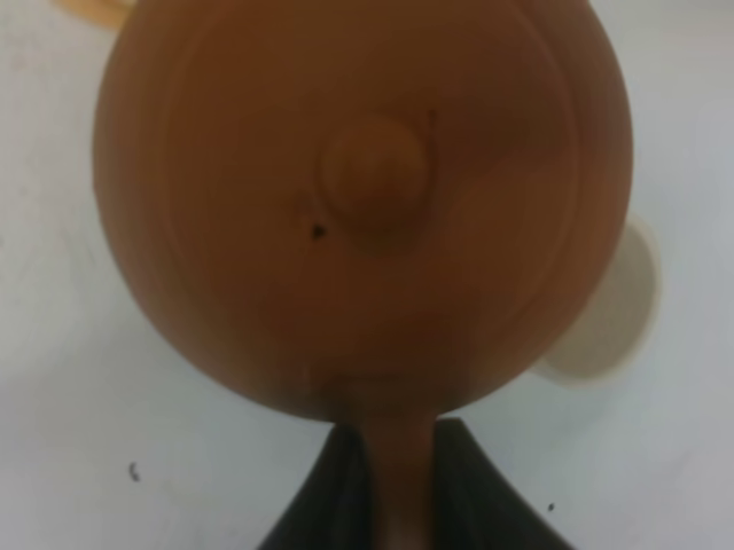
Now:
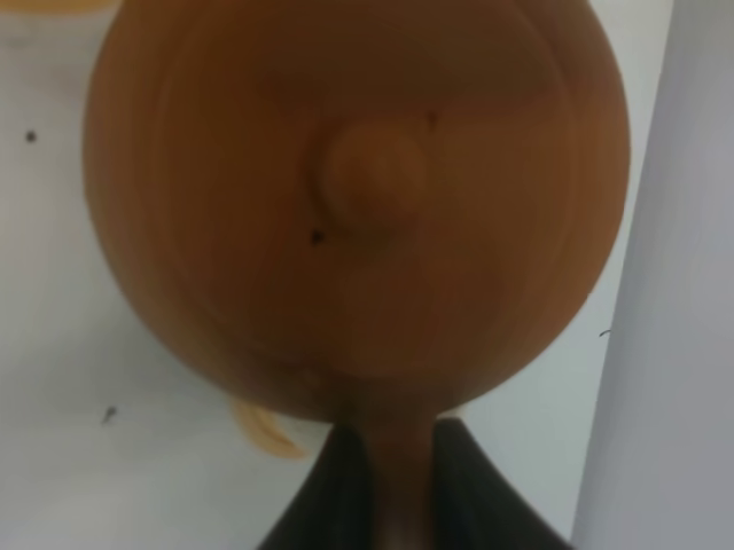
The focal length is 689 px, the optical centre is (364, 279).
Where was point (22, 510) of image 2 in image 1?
[280, 436]
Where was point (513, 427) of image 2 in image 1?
out of view
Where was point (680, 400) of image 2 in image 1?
out of view
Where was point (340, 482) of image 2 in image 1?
on the gripper
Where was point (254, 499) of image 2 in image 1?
[474, 418]
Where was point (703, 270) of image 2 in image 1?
out of view
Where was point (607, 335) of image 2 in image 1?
out of view
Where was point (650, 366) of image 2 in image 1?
out of view
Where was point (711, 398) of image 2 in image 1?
out of view
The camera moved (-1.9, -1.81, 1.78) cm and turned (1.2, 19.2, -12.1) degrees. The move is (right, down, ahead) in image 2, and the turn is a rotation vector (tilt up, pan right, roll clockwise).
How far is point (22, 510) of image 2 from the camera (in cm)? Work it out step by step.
In image 1: (280, 436)
Lens distortion: small
Without the rotation = (280, 436) rotated by (-1.2, -19.2, 12.1) degrees = (-12, 420)
Parallax in y = 420 - 510 = -90 px
Pixels from centre = 420 - 279 = 141 px
Depth = (focal length * move down - pixels from centre * move ahead) / parallax = (689 * (-1.81) - 141 * 1.78) / (-90) = (-1247.09 - 250.98) / (-90) = -1498.07 / (-90) = 16.6 cm
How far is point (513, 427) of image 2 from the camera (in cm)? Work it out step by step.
In image 1: out of view, so can't triangulate
Depth ~ 34.0 cm
